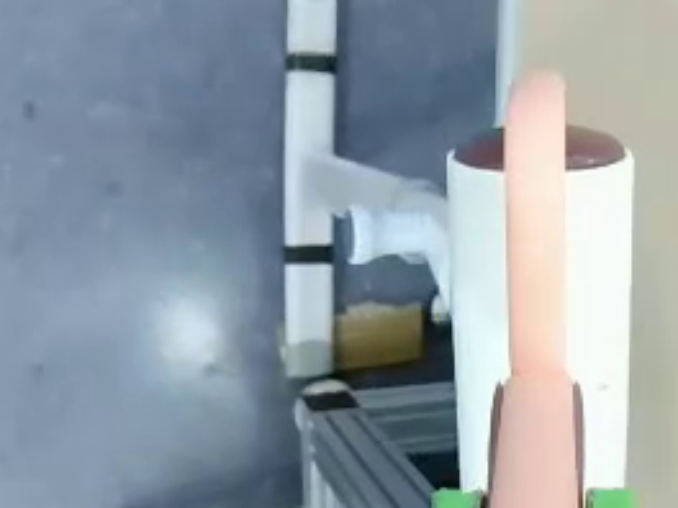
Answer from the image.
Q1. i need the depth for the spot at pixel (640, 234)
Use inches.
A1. 11.8 in

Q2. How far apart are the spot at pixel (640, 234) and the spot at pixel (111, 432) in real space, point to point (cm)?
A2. 99.5 cm

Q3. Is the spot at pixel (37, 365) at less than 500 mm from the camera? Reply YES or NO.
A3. NO

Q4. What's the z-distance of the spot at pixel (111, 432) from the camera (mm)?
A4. 1180 mm

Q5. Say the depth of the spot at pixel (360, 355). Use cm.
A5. 119.8 cm

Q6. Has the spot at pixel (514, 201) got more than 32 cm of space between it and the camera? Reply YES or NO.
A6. NO

